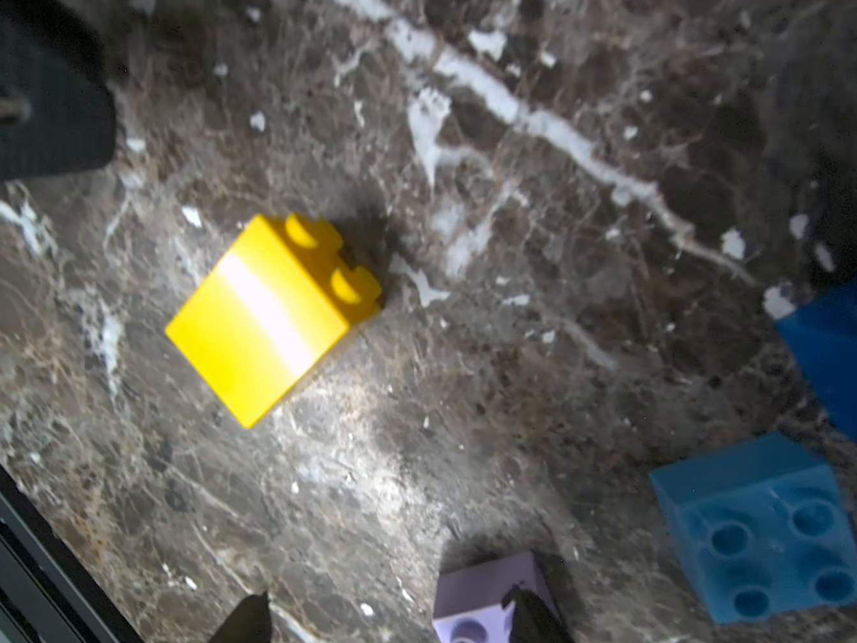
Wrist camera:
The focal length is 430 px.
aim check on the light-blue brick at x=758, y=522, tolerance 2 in No
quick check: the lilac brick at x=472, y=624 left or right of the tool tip right
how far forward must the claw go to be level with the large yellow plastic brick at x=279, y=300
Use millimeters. 33
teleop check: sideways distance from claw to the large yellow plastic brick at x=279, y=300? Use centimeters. 2.5 left
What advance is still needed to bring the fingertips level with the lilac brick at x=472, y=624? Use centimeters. 1.7
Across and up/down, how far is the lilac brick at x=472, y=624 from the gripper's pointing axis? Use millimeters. 25 right, then 28 down
